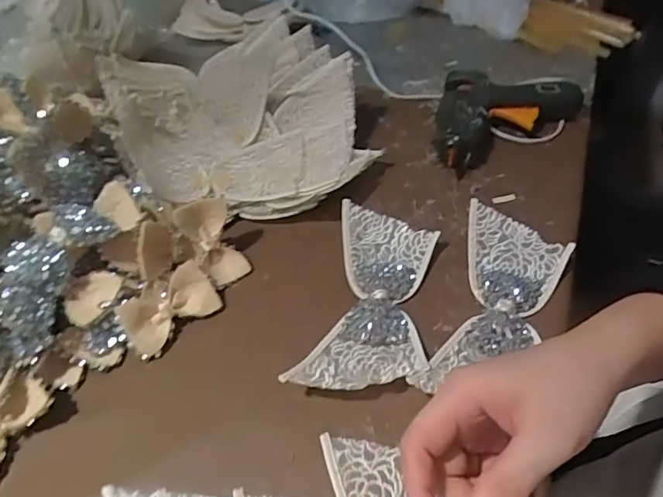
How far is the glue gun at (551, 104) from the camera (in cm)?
60.6
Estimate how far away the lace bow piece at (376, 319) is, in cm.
45.3
